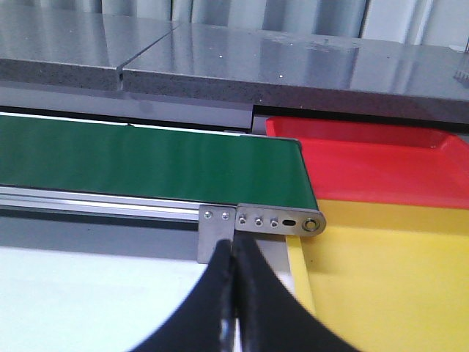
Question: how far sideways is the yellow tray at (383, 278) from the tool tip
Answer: 14.3 cm to the right, approximately.

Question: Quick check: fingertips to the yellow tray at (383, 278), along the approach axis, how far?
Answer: Around 18.8 cm to go.

